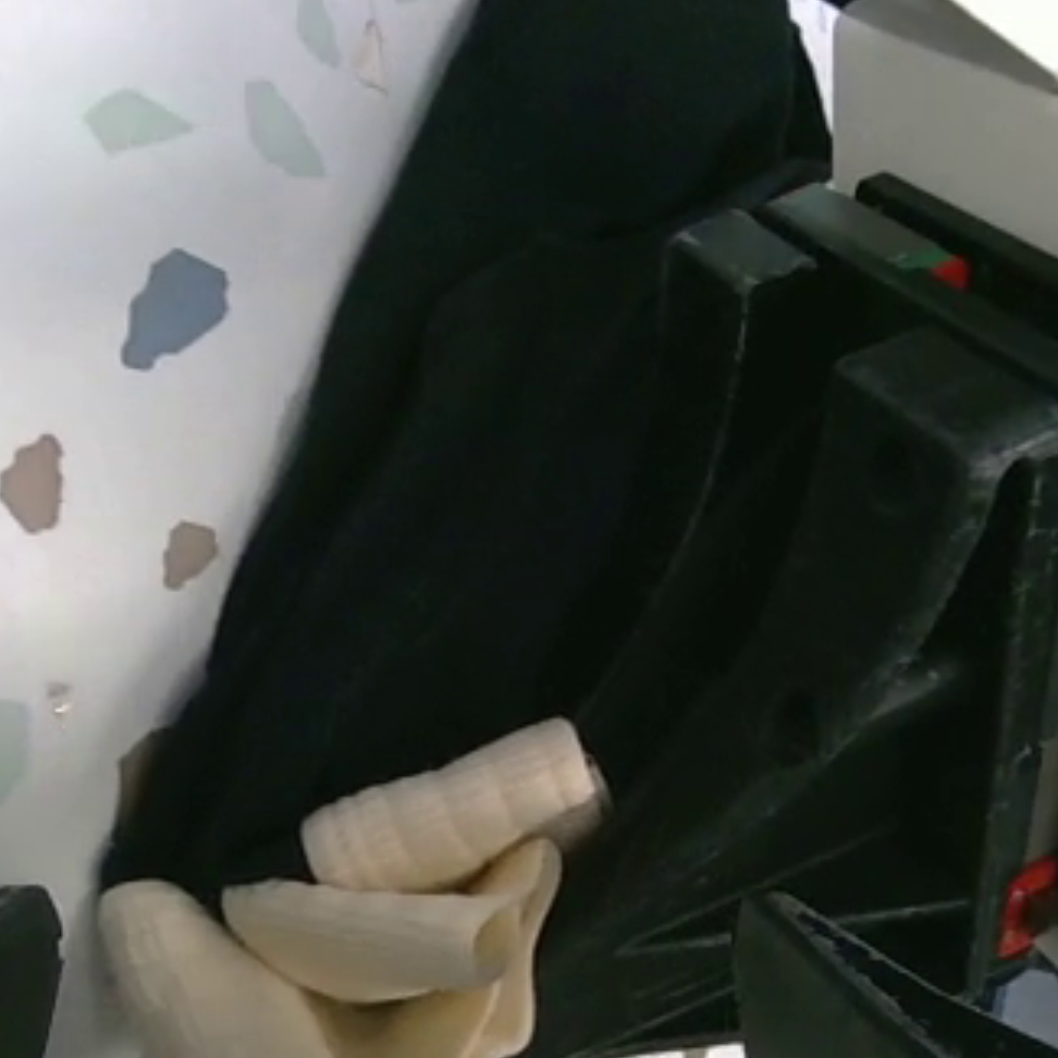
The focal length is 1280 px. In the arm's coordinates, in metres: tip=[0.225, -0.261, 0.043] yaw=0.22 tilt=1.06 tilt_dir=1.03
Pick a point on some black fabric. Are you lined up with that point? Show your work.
Black fabric: pixel (442, 471)
Where the gripper would land, going straight down: (325, 901)
Offset right in the picture: about 0.038 m
Offset up in the picture: about 0.053 m
Picture right, in the arm's axes = (cos(yaw), sin(yaw)) = (cos(0.22), sin(0.22)) = (0.976, 0.218)
Picture up, in the arm's axes = (-sin(yaw), cos(yaw)) = (-0.218, 0.976)
Move = offset right * picture right + offset up * picture up = 0.038 * (0.976, 0.218) + 0.053 * (-0.218, 0.976) = (0.026, 0.060) m
Target = tip + move = (0.225, -0.261) + (0.026, 0.060) = (0.251, -0.201) m
Distance to move = sqrt(0.026^2 + 0.060^2) = 0.065 m
Lined up (within 0.02 m)? 0.065 >= 0.02, so no
